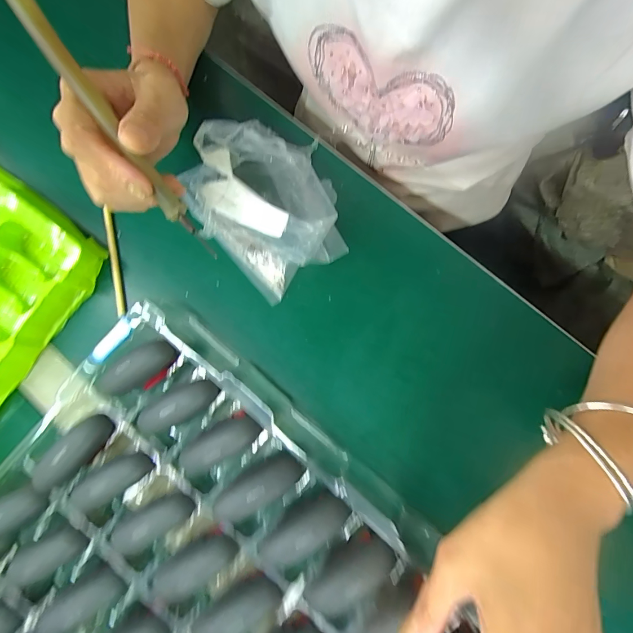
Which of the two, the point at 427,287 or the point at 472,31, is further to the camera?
the point at 427,287

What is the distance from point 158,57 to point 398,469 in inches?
14.60

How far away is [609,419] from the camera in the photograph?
0.687 ft

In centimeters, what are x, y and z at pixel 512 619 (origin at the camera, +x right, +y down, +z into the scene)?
(9.2, 14.2, 17.0)

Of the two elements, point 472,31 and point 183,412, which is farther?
point 183,412

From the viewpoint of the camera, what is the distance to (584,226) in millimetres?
621

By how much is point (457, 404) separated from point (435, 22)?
0.866 ft

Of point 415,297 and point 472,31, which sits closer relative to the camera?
point 472,31

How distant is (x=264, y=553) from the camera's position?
0.251 meters

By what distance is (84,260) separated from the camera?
0.989 feet

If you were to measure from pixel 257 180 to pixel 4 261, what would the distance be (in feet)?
0.786

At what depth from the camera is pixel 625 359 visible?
241 mm

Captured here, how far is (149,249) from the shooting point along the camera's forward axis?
32.1cm

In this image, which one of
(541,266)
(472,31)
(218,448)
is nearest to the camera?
(472,31)

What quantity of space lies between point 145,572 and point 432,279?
312mm

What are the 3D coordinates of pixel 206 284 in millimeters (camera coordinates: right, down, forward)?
(-98, -29, 312)

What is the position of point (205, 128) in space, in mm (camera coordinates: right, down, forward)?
(-84, -143, 263)

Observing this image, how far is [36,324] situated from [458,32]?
0.372 m

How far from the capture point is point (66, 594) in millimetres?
263

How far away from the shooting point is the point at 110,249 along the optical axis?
0.314m

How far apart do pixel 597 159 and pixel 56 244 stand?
2.490 feet

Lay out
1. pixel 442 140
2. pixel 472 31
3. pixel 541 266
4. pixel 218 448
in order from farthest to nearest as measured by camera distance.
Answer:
pixel 541 266 → pixel 442 140 → pixel 218 448 → pixel 472 31

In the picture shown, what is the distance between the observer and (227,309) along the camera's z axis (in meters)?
0.307
